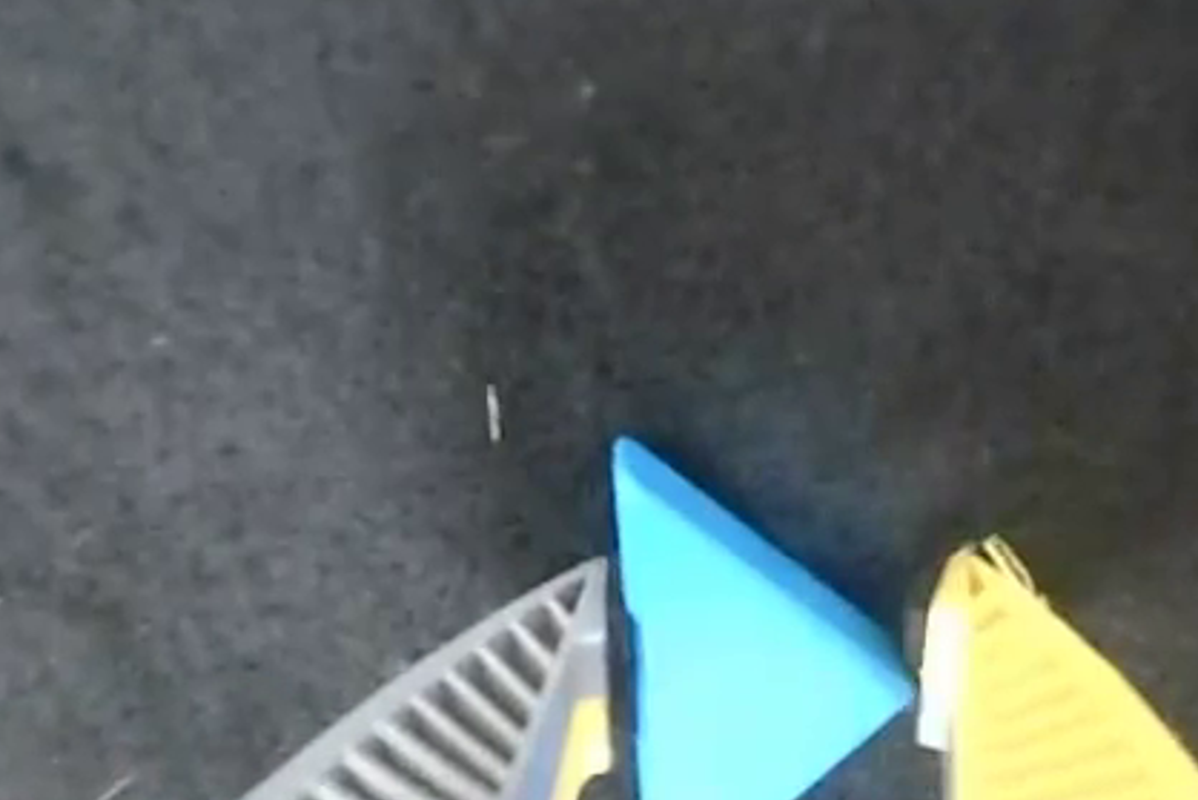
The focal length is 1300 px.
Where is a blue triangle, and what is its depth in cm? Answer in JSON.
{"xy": [763, 678], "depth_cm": 10.9}
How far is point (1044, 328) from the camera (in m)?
0.10
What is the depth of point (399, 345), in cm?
10.1
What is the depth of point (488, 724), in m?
0.10
